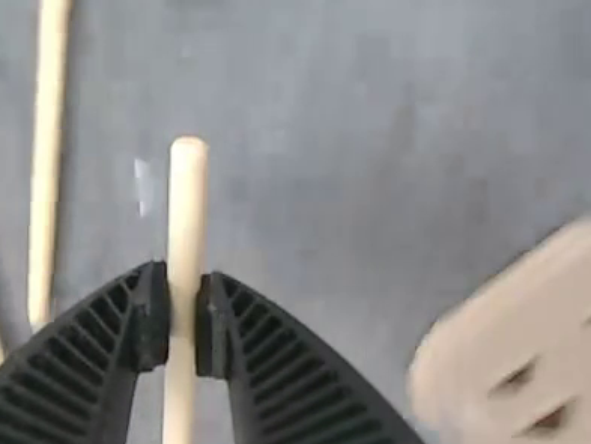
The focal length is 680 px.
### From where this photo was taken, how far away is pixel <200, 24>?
~15.2 centimeters.

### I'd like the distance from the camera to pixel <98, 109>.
~15.5 centimeters.

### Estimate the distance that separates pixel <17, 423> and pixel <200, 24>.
~9.7 centimeters.

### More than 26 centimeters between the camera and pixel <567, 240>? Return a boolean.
False

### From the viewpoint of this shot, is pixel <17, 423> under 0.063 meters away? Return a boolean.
False

